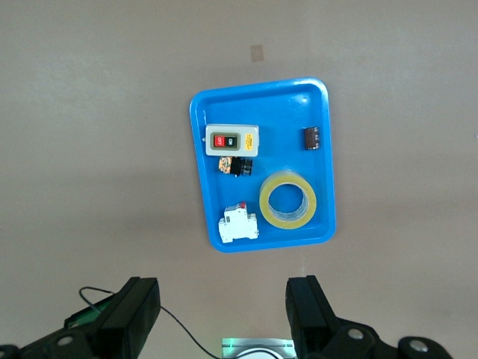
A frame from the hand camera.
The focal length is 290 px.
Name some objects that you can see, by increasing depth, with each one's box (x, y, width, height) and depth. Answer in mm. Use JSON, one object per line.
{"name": "blue plastic tray", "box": [190, 78, 145, 175], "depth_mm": 575}
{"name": "yellow tape roll", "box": [259, 171, 58, 59], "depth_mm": 577}
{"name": "white circuit breaker", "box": [218, 202, 41, 41], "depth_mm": 589}

